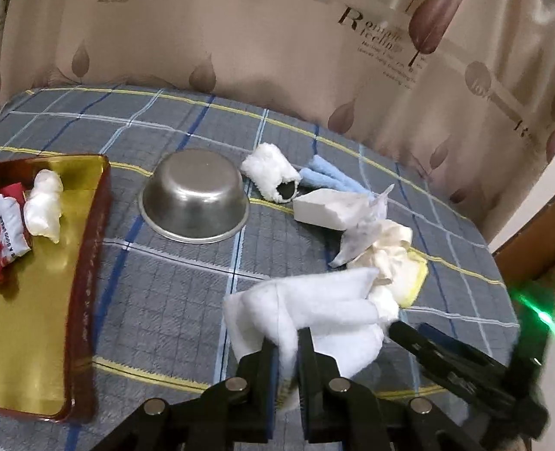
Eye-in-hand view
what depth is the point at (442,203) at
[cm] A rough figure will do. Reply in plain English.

Approximately 58 centimeters.

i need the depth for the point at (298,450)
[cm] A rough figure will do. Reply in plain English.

15 centimeters, roughly.

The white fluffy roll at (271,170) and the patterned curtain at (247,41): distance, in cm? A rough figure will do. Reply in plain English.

It comes to 27 centimeters.

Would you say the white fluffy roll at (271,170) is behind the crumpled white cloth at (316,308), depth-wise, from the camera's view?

Yes.

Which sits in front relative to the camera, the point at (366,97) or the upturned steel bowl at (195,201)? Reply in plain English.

The upturned steel bowl at (195,201) is nearer the lens.

